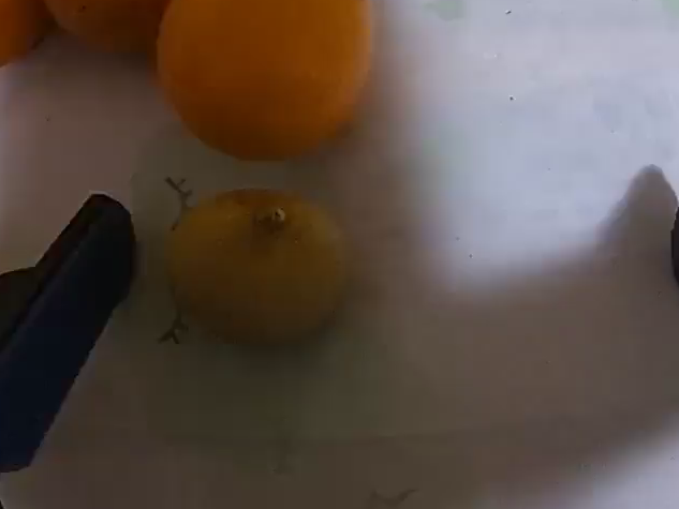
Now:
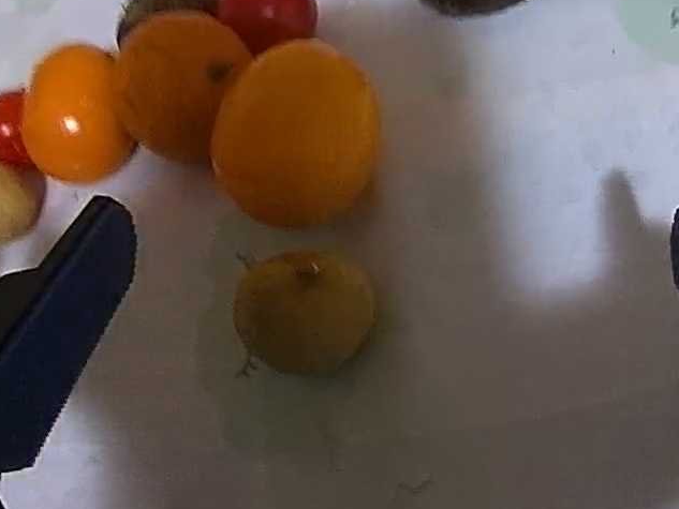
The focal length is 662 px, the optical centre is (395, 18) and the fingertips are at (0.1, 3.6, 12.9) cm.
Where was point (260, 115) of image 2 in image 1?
[232, 11]
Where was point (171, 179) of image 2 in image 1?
[92, 72]
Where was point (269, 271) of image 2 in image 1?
[221, 215]
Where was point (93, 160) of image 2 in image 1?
out of view
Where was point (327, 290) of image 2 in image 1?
[291, 245]
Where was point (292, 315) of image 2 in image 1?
[246, 273]
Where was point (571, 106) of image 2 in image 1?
[587, 53]
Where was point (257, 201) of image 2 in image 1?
[211, 119]
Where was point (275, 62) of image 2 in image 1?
out of view
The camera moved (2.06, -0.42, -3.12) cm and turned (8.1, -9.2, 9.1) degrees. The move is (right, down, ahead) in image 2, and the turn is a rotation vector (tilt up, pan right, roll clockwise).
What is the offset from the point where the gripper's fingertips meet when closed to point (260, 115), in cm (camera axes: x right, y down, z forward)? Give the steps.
Match in image 1: (232, 11)
Lens distortion: small
With the camera's turn undone = (232, 11) rotated by (-8.1, 9.2, -9.1) degrees = (348, 121)
Disparity in x = 348 - 260 = 88 px
Pixels from centre = 348 - 395 = -47 px
Depth = (focal length · move right - pixels from centre · move ahead) / disparity = (662 · 2.06 - (-47) · (-3.12)) / 88 = (1363.72 - 146.64) / 88 = 1217.08 / 88 = 13.8 cm
Right of the camera = (x - centre x) · depth / focal length = (260 - 395) · 13.8 / 662 = -2.8 cm
Down from the camera = (y - centre y) · depth / focal length = (115 - 18) · 13.8 / 662 = 2.0 cm
Offset = (right, down, depth) - fingertips = (-2.8, 2.0, 13.8) - (0.1, 3.6, 12.9) = (-2.9, -1.6, 0.9) cm
Between the fingers? maybe
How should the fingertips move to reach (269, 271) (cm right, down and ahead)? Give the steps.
Match in image 1: (221, 215)
Lens distortion: significant, but it mostly cancels in the depth
With the camera's turn undone = (221, 215) rotated by (-8.1, 9.2, -9.1) degrees = (366, 333)
Disparity in x = 366 - 269 = 97 px
Pixels from centre = 366 - 395 = -29 px
Depth = (focal length · move right - pixels from centre · move ahead) / disparity = (662 · 2.06 - (-29) · (-3.12)) / 97 = (1363.72 - 90.48) / 97 = 1273.24 / 97 = 13.1 cm
Right of the camera ≈ -2.7 cm
Down from the camera ≈ 5.4 cm
Offset = (right, down, depth) - fingertips = (-2.7, 5.4, 13.1) - (0.1, 3.6, 12.9) = (-2.8, 1.8, 0.2) cm
Between the fingers? maybe
